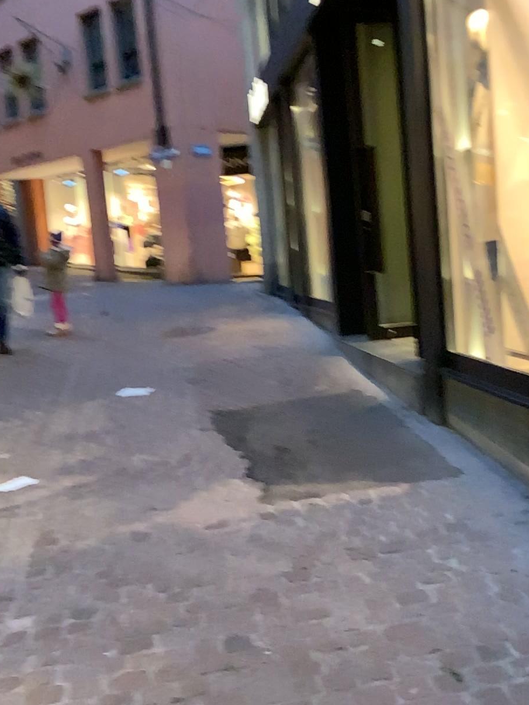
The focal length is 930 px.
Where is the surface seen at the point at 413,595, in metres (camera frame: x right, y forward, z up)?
(0.48, 2.99, -0.79)

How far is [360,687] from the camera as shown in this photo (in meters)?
2.47

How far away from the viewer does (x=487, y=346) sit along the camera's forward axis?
4544mm

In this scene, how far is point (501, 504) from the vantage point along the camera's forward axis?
12.5 ft

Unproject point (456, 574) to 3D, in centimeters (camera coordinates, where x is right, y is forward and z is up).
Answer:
(66, 313, -76)

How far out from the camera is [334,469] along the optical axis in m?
4.44

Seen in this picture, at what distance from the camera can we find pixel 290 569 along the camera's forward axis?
3.34 m

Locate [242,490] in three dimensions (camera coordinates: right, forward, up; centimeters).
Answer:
(-10, 432, -64)

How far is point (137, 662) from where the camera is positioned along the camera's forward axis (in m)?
2.77

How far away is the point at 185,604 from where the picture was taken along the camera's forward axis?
3.14m

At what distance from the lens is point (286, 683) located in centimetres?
254

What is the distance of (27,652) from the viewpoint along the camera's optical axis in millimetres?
2919
